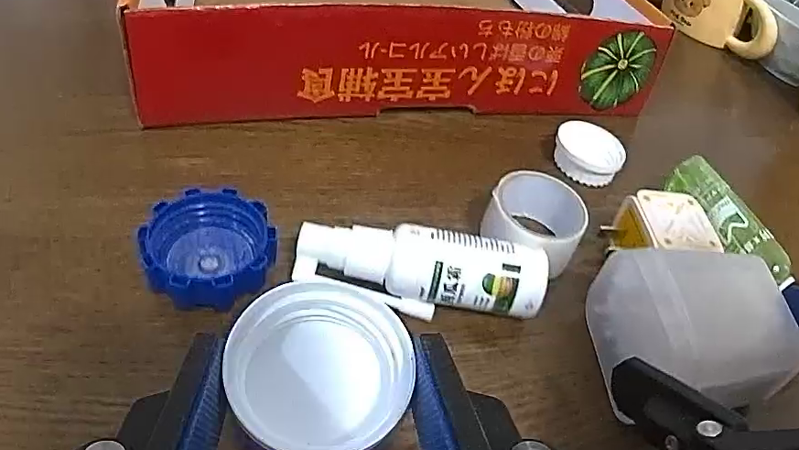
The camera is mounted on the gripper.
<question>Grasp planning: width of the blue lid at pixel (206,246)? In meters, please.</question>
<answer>Roughly 0.052 m</answer>
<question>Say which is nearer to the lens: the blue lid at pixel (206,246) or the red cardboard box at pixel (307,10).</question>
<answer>The blue lid</answer>
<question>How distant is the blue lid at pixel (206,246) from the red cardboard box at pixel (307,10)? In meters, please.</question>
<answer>Roughly 0.120 m</answer>
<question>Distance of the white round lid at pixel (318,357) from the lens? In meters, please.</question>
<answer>Roughly 0.113 m</answer>
